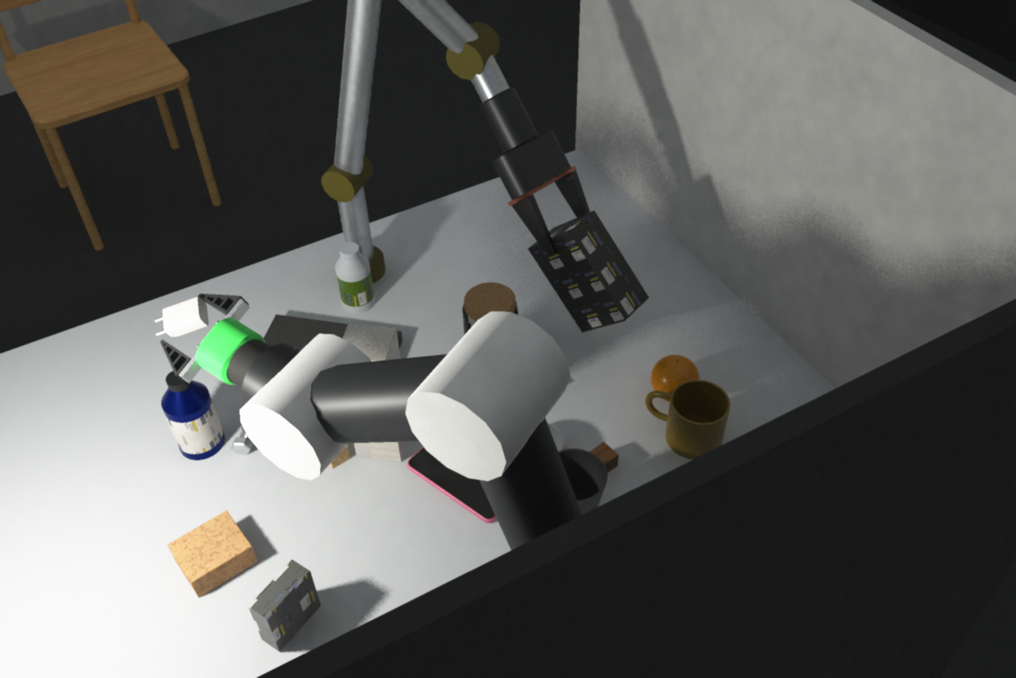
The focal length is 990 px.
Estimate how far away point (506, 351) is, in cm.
88.0
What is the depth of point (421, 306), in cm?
160.4
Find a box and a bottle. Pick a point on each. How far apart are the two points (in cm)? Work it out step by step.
Box: at (213, 553), depth ≈ 124.2 cm
Bottle: at (192, 418), depth ≈ 133.3 cm
Difference in the image plane ≈ 17.2 cm
Depth difference = 133.3 - 124.2 = 9.1 cm
Distance = √(difference in the image plane² + depth difference²) = √(17.2² + 9.1²) = 19.5 cm
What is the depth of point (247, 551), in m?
1.25
